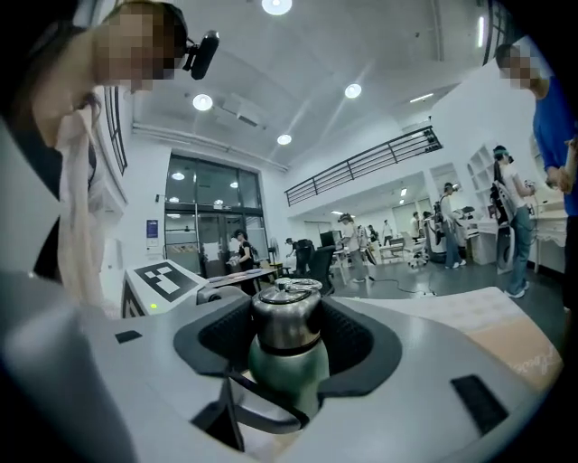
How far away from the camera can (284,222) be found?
235.88 inches

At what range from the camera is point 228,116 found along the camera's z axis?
11.234ft

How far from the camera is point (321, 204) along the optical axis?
501.5 centimetres

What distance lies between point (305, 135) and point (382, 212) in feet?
17.537

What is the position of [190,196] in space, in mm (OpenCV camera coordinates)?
(-3152, -1045, 3821)

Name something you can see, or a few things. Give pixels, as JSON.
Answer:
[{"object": "shiny steel lid", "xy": [287, 326]}]

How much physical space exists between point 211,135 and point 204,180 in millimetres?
1660

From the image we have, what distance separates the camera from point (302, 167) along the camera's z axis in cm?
577.9

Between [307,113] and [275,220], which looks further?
[275,220]

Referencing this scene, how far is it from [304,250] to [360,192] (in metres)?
2.894

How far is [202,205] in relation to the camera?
3901 millimetres

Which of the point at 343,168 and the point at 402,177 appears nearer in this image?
the point at 402,177

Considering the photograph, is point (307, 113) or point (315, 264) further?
point (307, 113)

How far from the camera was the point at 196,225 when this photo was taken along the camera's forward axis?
3.694 metres

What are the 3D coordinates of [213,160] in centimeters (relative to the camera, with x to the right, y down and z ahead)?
(-276.2, -257.1, 444.6)

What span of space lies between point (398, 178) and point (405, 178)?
0.283 metres

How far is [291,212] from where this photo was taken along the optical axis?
6140 millimetres

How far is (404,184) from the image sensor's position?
3566 millimetres
